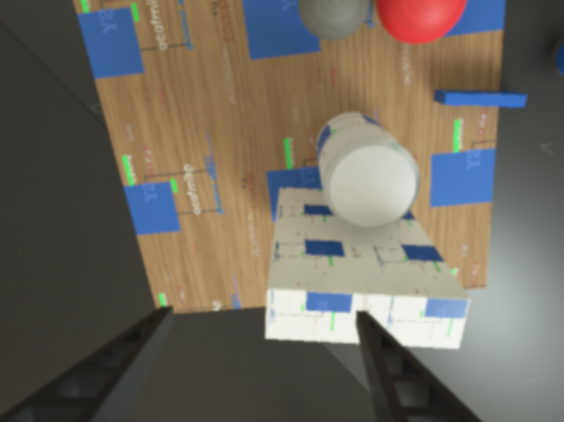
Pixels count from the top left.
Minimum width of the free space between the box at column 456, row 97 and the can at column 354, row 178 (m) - 0.052 meters
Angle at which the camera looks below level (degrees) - 67°
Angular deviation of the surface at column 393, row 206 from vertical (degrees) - 90°
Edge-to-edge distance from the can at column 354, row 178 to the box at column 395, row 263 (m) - 0.013 meters
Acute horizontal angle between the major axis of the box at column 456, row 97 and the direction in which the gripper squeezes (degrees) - 1°
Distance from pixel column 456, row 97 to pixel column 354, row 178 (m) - 0.140 meters
